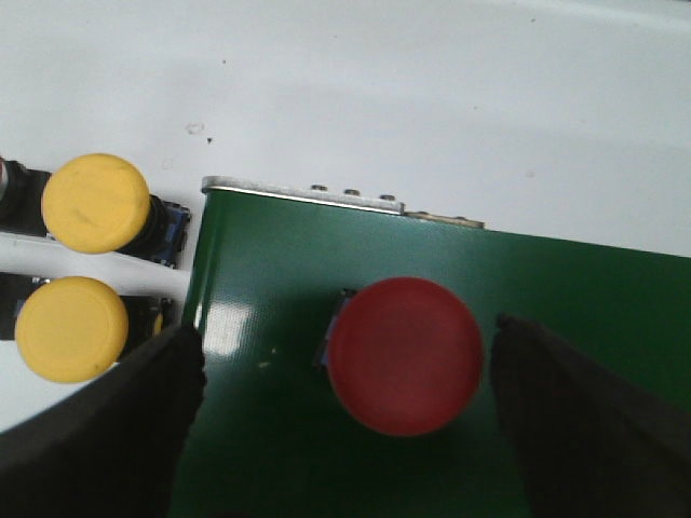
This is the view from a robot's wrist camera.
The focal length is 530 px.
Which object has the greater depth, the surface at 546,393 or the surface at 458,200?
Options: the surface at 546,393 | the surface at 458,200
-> the surface at 458,200
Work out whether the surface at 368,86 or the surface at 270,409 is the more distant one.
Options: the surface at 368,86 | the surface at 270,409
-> the surface at 368,86
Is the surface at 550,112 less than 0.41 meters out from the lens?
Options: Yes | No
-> Yes
